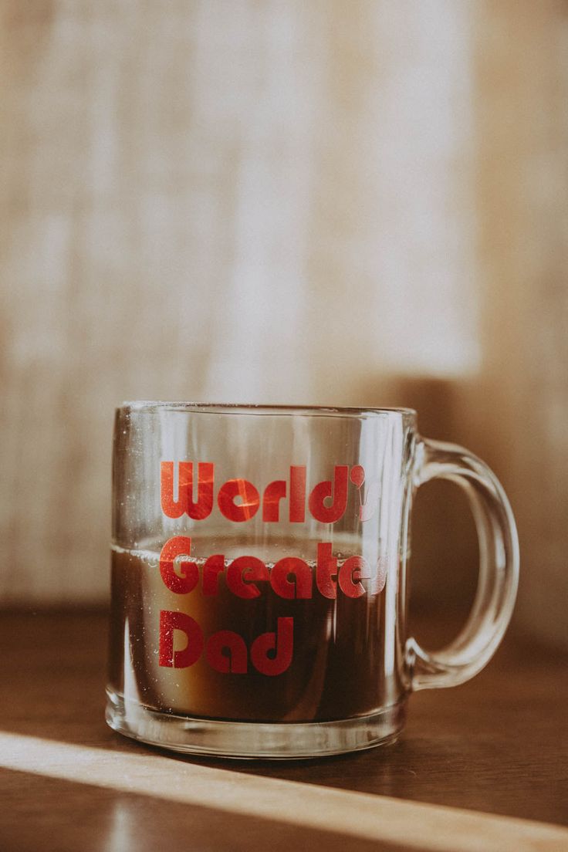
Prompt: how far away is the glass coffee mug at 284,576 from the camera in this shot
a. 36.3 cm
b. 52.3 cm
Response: a

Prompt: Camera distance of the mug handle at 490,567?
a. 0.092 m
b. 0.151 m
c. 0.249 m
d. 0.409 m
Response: d

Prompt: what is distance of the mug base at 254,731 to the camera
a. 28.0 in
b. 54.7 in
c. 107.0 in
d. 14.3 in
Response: d

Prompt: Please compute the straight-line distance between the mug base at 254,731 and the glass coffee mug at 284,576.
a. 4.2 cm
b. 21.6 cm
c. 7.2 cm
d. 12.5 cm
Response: a

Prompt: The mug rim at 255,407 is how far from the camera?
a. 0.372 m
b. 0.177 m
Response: a

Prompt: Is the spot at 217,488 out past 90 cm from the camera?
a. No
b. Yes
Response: a

